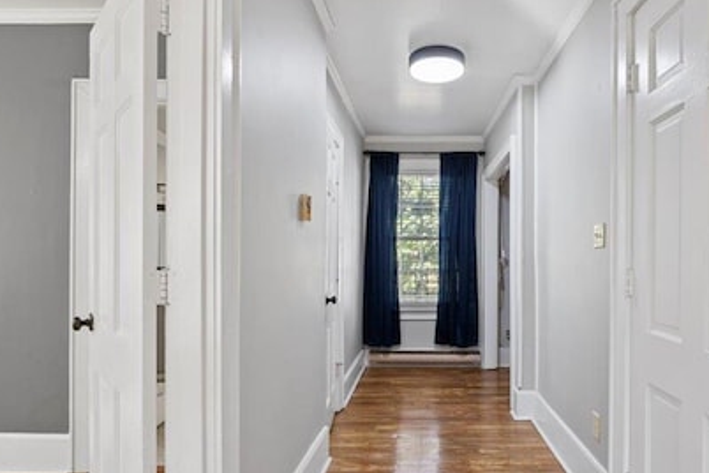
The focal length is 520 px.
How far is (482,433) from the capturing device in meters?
3.24

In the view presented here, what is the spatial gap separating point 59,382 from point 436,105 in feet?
10.4

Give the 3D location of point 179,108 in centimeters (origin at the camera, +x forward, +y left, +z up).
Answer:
(149, 46, 34)

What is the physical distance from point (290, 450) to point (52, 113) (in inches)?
87.5

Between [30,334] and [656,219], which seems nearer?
[656,219]

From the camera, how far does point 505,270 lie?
17.8 feet

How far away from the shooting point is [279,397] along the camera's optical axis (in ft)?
6.74

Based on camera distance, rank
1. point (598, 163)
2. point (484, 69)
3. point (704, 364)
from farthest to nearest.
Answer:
point (484, 69) > point (598, 163) > point (704, 364)

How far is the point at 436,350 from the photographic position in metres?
5.68

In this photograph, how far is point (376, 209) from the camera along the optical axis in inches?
221

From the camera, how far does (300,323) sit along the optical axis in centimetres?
243

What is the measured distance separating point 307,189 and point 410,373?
3066mm

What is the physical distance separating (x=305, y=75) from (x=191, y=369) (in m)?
1.54

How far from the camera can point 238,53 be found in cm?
159

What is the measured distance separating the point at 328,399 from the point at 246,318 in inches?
77.7

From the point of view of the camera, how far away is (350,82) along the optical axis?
381 centimetres

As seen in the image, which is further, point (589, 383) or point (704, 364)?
point (589, 383)

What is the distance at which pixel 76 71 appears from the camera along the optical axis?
305cm

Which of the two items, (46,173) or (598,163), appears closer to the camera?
(598,163)

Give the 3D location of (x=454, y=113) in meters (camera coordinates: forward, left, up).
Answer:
(4.48, -0.88, 1.06)

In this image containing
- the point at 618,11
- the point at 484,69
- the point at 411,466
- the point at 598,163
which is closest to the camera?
the point at 618,11

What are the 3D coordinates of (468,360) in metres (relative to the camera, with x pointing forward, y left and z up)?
(5.56, -1.27, -1.38)

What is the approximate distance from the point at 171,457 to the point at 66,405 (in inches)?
74.0
